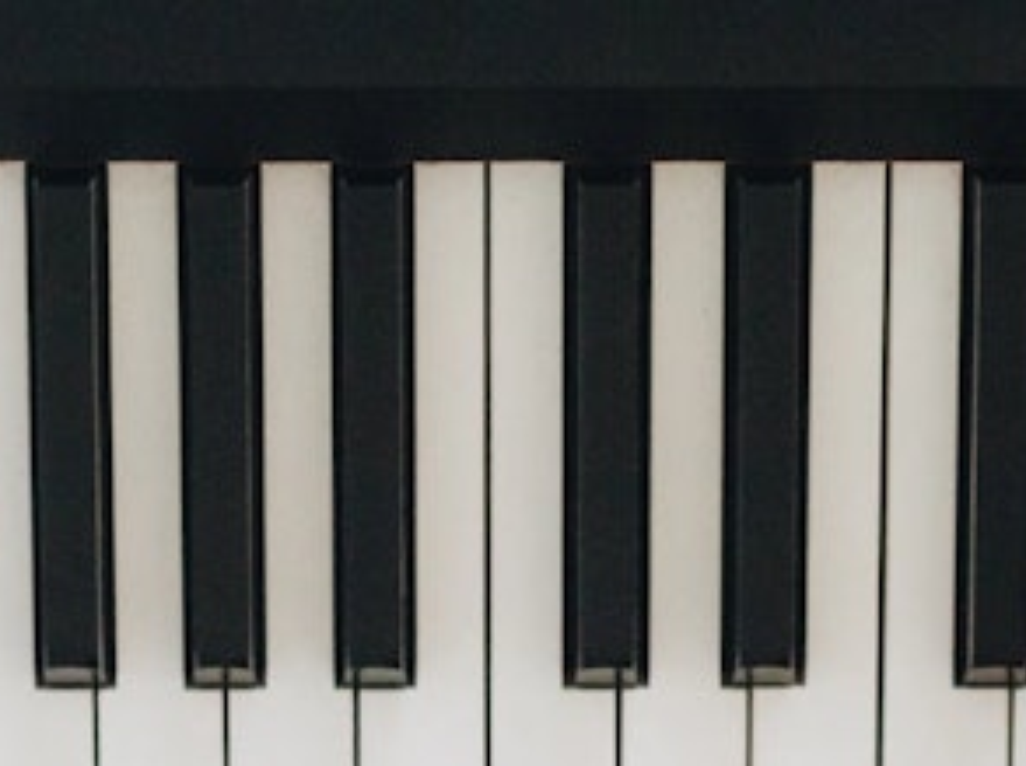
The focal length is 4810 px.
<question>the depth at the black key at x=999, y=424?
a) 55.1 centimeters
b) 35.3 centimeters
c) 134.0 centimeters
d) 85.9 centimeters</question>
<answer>d</answer>
